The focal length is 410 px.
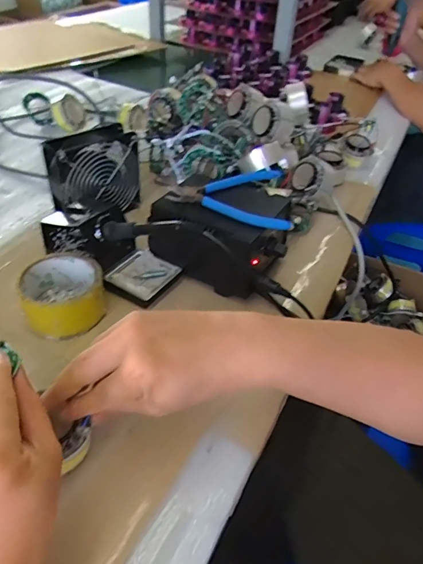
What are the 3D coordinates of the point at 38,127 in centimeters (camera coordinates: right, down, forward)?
(-34.6, -31.0, 83.1)

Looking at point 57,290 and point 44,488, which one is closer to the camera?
point 44,488

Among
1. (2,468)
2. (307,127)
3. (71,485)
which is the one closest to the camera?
(2,468)

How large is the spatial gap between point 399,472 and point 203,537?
37.6 centimetres

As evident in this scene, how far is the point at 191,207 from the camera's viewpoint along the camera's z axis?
0.476 m

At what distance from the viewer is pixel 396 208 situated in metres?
1.205

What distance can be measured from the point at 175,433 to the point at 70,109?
26.45 inches

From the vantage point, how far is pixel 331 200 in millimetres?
640

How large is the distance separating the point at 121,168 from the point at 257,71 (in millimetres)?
715

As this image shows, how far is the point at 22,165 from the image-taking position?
0.718m

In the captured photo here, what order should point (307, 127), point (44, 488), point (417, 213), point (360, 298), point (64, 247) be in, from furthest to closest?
point (417, 213)
point (360, 298)
point (307, 127)
point (64, 247)
point (44, 488)

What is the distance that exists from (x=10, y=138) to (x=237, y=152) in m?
0.447

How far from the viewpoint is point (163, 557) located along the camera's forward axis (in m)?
0.298

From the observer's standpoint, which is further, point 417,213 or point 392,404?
point 417,213

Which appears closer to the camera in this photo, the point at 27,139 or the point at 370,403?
the point at 370,403

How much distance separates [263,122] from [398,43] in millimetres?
861

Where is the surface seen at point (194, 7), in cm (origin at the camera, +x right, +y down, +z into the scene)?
(-5.8, -91.0, 137.2)

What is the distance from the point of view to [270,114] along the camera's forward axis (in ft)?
2.037

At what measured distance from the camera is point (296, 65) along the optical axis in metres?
1.100

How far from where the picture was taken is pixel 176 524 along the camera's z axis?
12.28 inches

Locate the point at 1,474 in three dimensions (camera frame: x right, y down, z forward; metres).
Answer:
(-0.105, 0.096, 0.208)

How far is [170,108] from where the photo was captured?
2.393 feet

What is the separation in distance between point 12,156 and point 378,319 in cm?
85.8
